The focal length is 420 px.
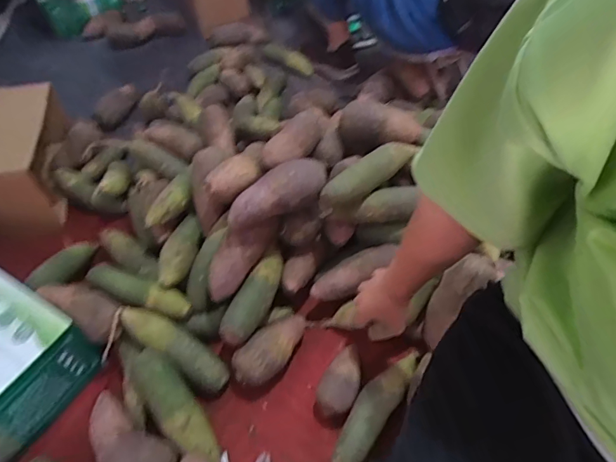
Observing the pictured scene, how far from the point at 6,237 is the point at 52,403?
419mm

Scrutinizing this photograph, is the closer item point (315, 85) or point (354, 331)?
point (354, 331)

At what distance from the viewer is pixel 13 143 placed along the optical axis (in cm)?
107.3

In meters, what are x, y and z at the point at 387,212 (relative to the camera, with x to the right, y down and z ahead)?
(0.136, -0.031, 0.718)

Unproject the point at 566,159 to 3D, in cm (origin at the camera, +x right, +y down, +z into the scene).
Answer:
(11.9, -3.3, 19.3)

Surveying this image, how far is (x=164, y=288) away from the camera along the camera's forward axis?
699mm

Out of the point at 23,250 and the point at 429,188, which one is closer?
the point at 429,188

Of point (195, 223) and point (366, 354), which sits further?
point (195, 223)

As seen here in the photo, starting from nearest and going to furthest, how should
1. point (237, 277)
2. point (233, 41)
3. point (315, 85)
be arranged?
point (237, 277) < point (315, 85) < point (233, 41)

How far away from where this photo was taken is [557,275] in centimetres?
27.5

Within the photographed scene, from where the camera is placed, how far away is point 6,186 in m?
0.836

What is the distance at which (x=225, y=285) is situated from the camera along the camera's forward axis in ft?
2.228

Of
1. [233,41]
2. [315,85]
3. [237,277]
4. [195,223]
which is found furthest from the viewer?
[233,41]

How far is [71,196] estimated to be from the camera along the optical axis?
0.974 meters

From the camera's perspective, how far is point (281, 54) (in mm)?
1366

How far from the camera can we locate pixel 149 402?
1.994 feet

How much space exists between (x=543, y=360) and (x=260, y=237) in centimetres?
47.0

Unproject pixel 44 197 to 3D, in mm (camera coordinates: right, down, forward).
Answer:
(-558, -72, 887)

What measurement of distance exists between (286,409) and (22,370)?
38.3cm

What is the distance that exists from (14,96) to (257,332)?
0.851 m

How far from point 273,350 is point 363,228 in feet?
0.877

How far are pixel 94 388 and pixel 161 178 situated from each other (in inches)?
16.91

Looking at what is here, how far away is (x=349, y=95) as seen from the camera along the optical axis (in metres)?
1.234
